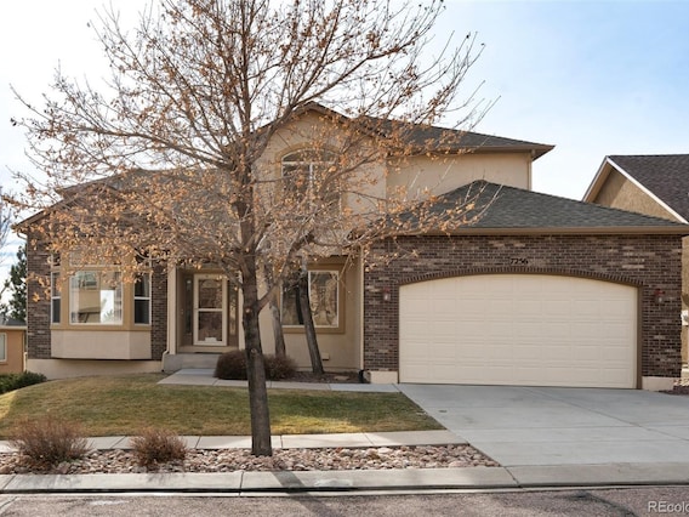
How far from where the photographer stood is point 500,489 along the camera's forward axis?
6.46 meters

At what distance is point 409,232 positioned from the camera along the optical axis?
8.30 m

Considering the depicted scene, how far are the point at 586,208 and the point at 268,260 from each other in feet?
32.0

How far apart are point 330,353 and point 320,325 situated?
2.56ft

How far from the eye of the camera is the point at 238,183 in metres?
7.49

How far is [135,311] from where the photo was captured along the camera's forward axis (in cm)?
1624

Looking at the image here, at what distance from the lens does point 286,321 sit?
16470 millimetres

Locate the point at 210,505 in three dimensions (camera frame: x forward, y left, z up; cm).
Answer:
(603, 132, -243)

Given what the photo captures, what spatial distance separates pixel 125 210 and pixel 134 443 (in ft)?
10.4

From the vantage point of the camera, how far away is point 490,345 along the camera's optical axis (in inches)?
546

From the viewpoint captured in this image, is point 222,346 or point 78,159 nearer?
point 78,159

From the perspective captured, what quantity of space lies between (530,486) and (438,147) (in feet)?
14.2

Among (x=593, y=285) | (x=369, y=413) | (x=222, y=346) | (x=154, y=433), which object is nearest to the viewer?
(x=154, y=433)

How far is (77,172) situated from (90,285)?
936 centimetres

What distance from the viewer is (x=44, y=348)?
55.1 feet

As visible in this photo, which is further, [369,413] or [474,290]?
[474,290]

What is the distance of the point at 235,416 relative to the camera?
9.95 metres

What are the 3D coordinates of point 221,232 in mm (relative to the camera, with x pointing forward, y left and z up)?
(7723, 1554, 329)

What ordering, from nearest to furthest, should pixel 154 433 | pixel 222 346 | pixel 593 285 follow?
1. pixel 154 433
2. pixel 593 285
3. pixel 222 346

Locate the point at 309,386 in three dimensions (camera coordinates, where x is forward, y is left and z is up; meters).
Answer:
(13.28, 0.75, -2.77)

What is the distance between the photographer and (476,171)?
1730 centimetres

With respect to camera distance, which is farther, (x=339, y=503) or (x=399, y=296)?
(x=399, y=296)

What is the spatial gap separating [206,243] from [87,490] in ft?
10.0
